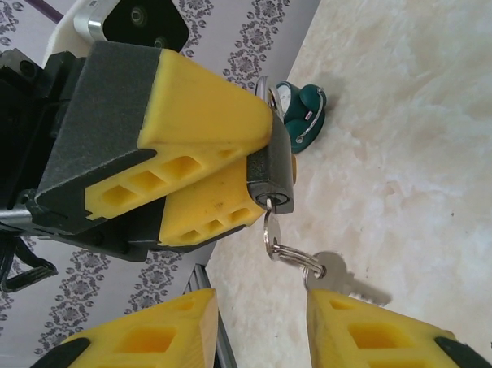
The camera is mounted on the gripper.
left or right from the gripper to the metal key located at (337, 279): right
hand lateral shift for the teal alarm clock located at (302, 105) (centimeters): 5.3 to the right
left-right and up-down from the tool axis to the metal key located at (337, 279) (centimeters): 6.8 to the right and 12.9 down
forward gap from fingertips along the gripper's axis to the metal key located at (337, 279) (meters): 0.150
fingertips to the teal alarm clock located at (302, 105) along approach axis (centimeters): 32.4
